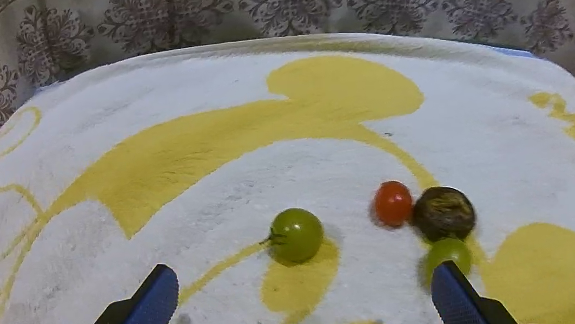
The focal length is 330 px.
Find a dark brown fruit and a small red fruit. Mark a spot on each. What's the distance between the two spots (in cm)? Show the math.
Dark brown fruit: at (444, 212), depth ≈ 18.7 cm
Small red fruit: at (393, 203), depth ≈ 19.5 cm
Gap across the image ≈ 3.1 cm
Depth gap = 19.5 − 18.7 = 0.8 cm
Total distance = √(gap across the image² + depth gap²) = √(3.1² + 0.8²) = 3.2 cm
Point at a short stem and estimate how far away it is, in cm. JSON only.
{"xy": [272, 240], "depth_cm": 17.8}
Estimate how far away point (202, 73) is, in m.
0.331
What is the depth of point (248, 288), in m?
0.173
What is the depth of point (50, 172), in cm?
22.1
